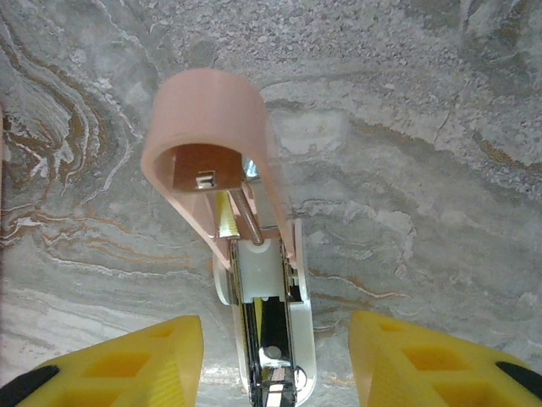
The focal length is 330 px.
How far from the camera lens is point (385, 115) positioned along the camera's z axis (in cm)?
11.5

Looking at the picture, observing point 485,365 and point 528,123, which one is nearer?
point 485,365

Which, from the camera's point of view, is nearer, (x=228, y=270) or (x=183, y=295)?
(x=228, y=270)

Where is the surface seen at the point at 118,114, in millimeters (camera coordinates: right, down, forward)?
(-60, -34, 127)

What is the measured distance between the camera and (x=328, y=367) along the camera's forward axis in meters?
0.120

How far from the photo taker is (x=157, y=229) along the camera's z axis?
12.6cm

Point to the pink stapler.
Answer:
(207, 143)

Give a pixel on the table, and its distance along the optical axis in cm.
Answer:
(440, 127), 11.3 cm

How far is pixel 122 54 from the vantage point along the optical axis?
12.7 centimetres

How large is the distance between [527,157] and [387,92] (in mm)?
51

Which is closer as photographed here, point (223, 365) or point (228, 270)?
point (228, 270)

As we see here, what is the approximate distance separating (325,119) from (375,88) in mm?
20

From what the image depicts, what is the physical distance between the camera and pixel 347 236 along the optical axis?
118mm

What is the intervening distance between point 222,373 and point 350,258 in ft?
0.214

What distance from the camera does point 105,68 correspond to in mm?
128

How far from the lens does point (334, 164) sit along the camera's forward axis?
4.63 inches

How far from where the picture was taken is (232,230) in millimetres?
89

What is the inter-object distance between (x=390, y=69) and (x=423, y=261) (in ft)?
0.223

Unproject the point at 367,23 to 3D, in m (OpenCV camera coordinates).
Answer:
(0.034, -0.063, 0.115)
